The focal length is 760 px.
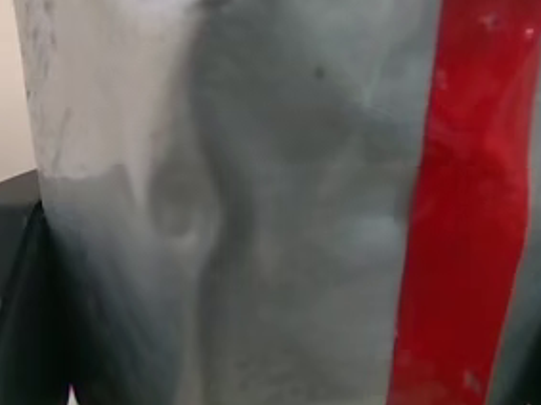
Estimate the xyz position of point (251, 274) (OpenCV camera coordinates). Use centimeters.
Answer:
(-0.2, 0.6, 6.2)

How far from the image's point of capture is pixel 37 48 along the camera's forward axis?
0.207ft

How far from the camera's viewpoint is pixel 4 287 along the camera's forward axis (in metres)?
0.07

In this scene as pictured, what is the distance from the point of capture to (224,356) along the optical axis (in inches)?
2.60

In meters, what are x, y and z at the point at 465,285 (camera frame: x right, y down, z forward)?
(0.016, 0.007, 0.063)

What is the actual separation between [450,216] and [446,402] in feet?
0.06

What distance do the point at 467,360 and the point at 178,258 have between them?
0.03 meters

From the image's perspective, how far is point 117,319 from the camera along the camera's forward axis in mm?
69

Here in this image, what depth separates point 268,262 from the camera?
0.200ft

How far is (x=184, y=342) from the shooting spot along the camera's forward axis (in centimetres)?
6.6

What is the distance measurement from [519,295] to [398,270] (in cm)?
1.2

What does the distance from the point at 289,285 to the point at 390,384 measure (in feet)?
0.05

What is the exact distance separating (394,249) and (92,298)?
28 millimetres

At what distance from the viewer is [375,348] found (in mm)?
66

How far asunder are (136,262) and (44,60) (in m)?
0.02

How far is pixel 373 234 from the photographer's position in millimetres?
60

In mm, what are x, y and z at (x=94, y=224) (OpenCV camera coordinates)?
(-15, 2, 65)

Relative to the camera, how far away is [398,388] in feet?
0.23
